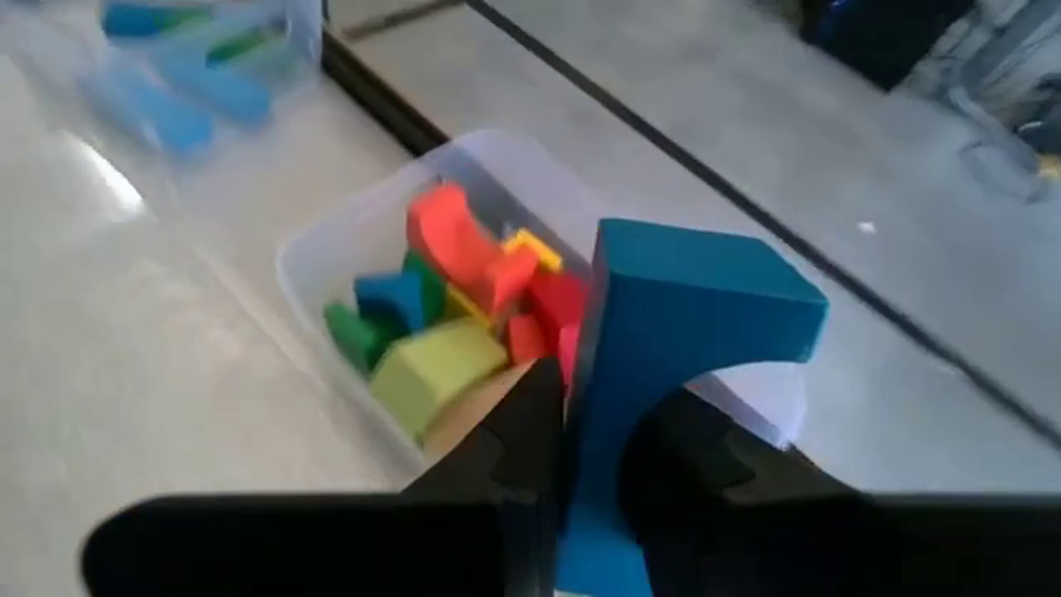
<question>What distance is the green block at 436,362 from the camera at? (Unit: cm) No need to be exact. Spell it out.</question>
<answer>twenty-three centimetres</answer>
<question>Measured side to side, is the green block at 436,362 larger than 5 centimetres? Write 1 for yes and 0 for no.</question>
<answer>0</answer>
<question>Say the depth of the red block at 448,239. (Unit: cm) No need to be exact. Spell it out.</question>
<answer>twenty-seven centimetres</answer>
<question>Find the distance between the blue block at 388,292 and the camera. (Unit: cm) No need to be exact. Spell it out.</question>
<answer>twenty-six centimetres</answer>
